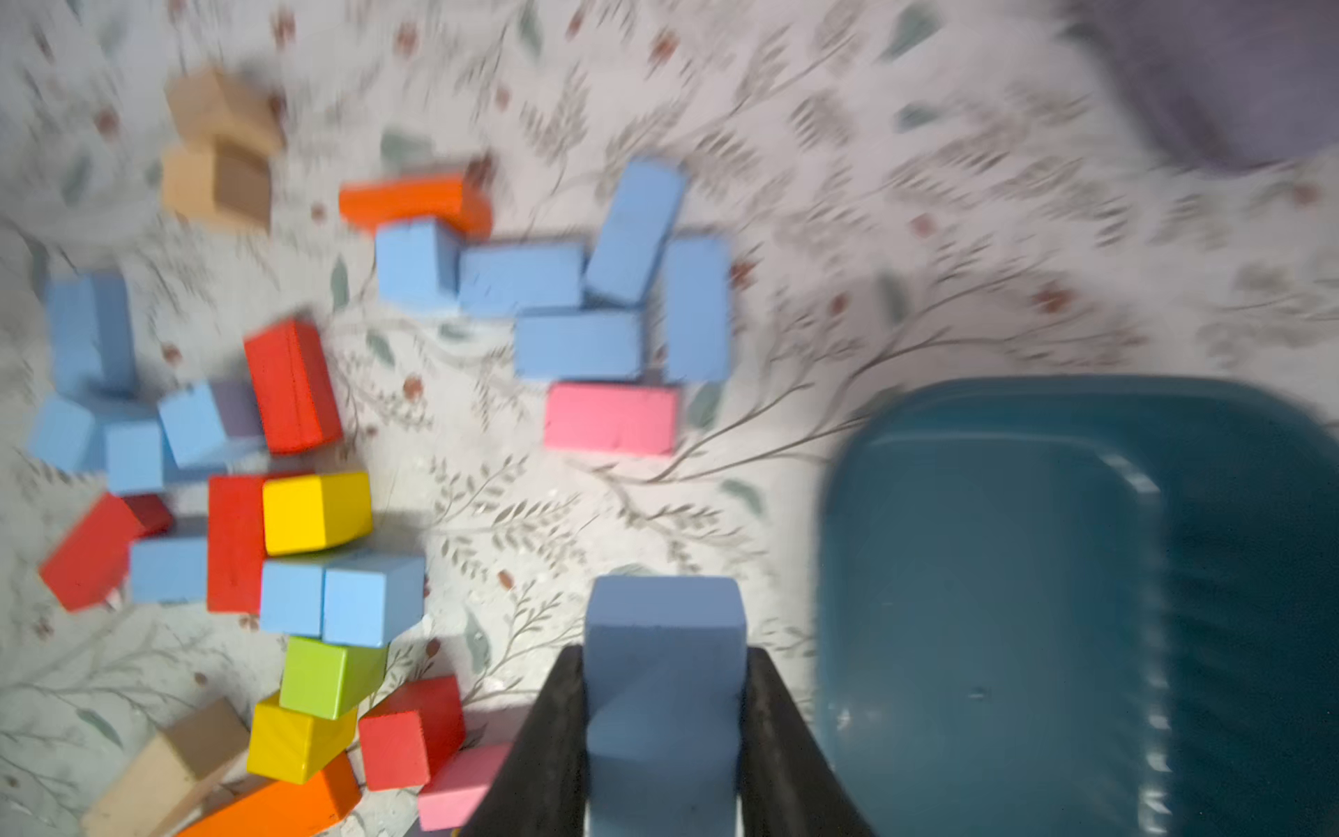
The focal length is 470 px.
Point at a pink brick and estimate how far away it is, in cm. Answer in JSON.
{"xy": [602, 416], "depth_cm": 21.7}
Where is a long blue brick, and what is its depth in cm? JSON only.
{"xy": [648, 196], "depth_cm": 22.0}
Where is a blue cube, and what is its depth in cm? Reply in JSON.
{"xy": [374, 585], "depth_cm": 20.7}
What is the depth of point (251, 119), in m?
0.238
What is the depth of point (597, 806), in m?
0.083
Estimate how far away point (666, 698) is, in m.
0.081
